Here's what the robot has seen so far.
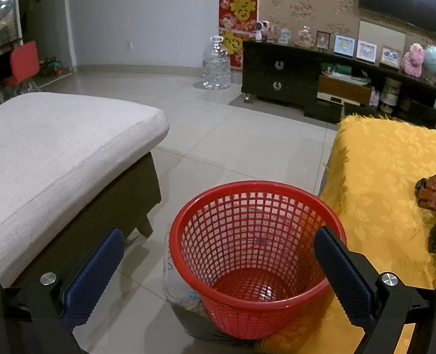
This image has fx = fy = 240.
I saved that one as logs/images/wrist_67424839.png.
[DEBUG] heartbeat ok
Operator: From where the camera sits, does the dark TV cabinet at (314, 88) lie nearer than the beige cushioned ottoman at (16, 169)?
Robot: Nope.
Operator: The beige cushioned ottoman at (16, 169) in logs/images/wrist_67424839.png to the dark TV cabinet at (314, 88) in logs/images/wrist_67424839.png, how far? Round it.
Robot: That's roughly 1.5 m.
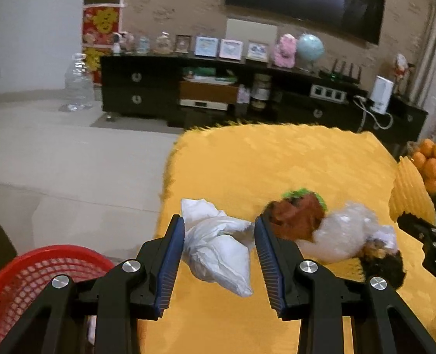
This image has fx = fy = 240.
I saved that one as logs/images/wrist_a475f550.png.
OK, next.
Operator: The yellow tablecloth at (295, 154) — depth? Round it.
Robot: 0.5 m, roughly.
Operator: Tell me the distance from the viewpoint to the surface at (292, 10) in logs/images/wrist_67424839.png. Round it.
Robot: Depth: 1.4 m.
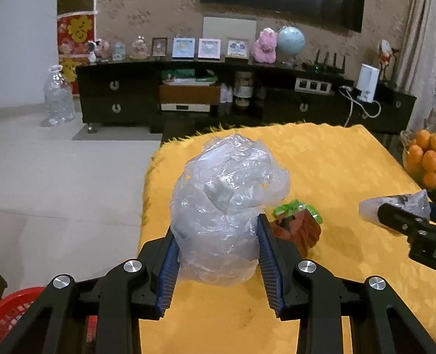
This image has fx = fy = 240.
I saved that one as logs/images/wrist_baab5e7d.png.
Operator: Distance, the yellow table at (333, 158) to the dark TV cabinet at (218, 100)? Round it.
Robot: About 1.0 m.
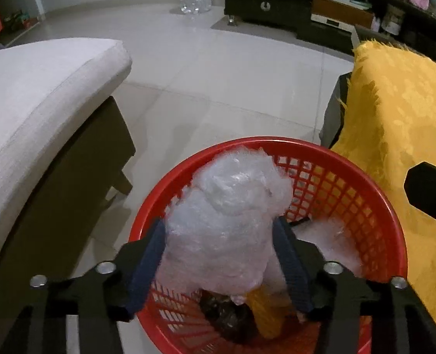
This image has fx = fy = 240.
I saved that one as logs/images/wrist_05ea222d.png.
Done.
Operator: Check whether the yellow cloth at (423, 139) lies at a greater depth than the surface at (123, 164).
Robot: Nope.
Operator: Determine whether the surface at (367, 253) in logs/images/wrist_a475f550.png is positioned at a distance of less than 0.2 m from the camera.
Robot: Nope.
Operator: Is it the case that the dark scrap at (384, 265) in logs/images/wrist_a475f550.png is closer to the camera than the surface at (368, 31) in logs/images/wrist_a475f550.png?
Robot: Yep.
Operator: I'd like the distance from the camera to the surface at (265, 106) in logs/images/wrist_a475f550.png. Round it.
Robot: 1.6 m or so.
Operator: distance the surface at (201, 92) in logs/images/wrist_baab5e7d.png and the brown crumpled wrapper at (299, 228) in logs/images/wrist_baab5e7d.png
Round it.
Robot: roughly 1.2 m
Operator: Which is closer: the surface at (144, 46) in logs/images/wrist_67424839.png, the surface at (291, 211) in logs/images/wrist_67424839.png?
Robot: Looks like the surface at (291, 211) in logs/images/wrist_67424839.png.
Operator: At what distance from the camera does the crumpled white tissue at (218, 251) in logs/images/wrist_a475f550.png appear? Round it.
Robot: Around 0.1 m.
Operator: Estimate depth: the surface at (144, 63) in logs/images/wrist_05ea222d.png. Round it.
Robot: 1.0 m, roughly.
